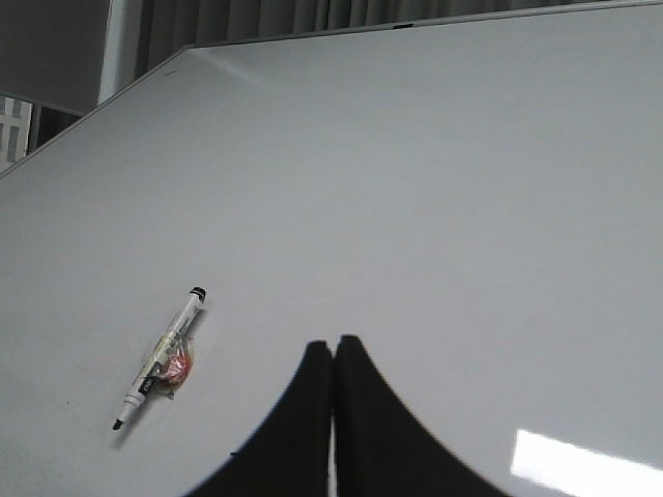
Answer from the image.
Prompt: What is the depth value of the spot at (622,199), in centimeters? No need to be exact.
Response: Approximately 42 centimeters.

Prompt: What is the depth value of the spot at (497,183), in centimeters? No need to be exact.
Response: Approximately 48 centimeters.

Prompt: What is the depth value of the spot at (441,137), in centimeters? No need to be exact.
Response: Approximately 57 centimeters.

Prompt: What is the depth value of the spot at (608,211), in centimeters? No need to be exact.
Response: Approximately 41 centimeters.

Prompt: What is the depth value of the spot at (532,32), in centimeters? No need to be exact.
Response: Approximately 68 centimeters.

Prompt: What is the depth value of the spot at (639,431), in centimeters? No need to be exact.
Response: Approximately 30 centimeters.

